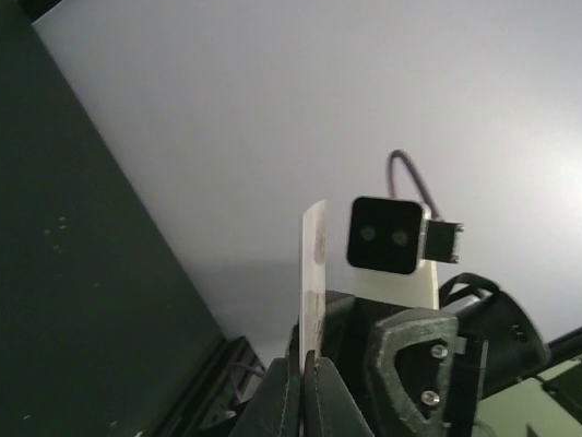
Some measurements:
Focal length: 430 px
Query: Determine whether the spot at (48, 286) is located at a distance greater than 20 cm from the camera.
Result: Yep
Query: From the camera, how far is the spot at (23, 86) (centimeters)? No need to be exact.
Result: It's 62 cm away.
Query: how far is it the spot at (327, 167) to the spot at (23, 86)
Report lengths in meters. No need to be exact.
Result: approx 0.48 m
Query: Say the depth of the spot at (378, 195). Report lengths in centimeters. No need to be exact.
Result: Roughly 77 cm from the viewpoint.
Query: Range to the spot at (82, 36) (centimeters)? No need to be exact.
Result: About 80 cm from the camera.
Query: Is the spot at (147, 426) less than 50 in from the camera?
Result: Yep
